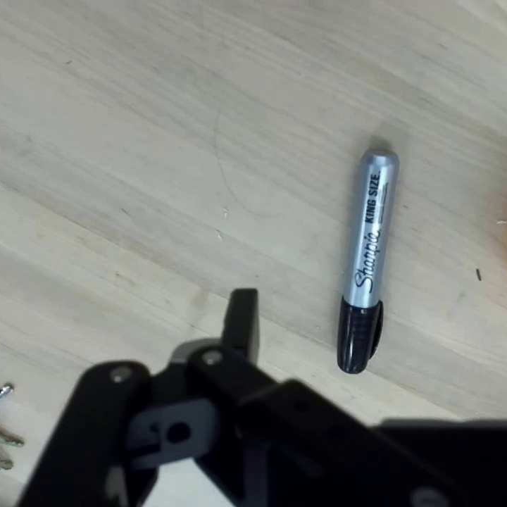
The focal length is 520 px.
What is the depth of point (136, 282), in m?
0.342
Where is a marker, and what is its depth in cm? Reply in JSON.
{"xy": [379, 166], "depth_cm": 27.0}
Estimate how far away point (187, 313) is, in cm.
34.7
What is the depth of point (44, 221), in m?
0.333
